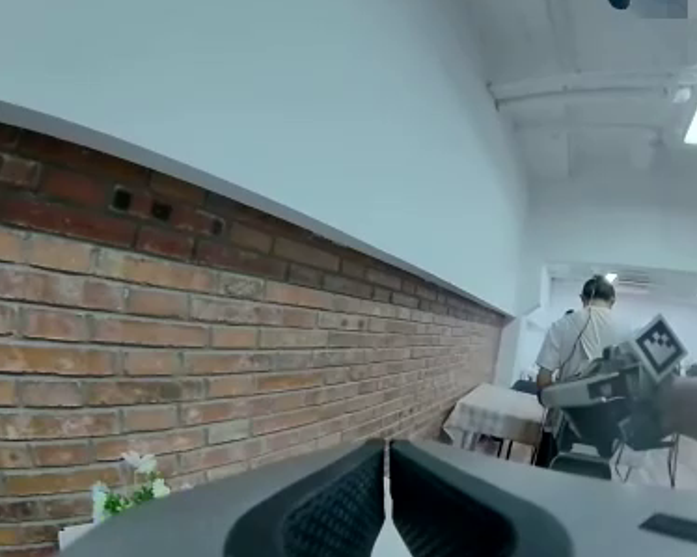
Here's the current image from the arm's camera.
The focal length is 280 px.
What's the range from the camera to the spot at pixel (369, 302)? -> 992 mm
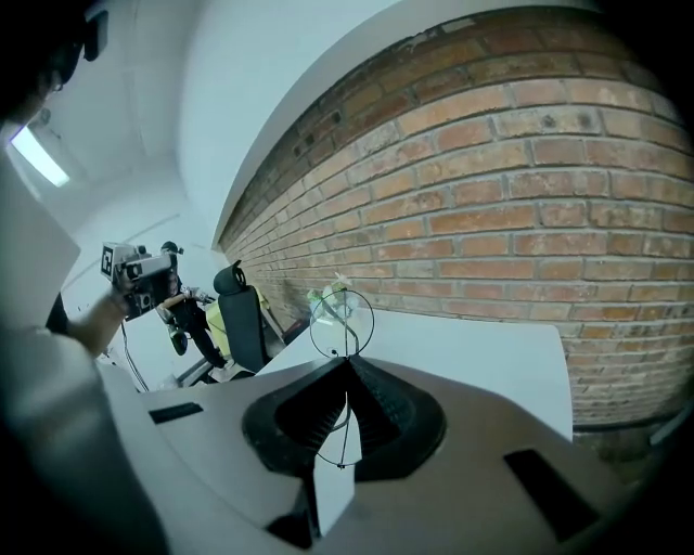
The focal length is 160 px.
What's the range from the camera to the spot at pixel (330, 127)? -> 366 mm
